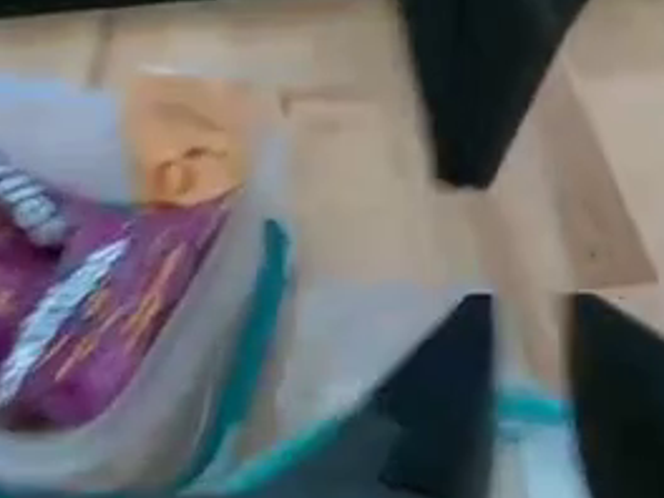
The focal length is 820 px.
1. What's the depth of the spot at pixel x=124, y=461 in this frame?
8.3 in.
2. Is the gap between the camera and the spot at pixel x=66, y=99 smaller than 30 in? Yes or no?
Yes.
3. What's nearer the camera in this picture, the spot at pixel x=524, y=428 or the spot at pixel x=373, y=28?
The spot at pixel x=524, y=428.
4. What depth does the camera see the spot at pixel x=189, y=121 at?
10.1 in.
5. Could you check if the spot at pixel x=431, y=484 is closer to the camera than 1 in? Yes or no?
No.
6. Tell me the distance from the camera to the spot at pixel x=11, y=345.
8.9 in.
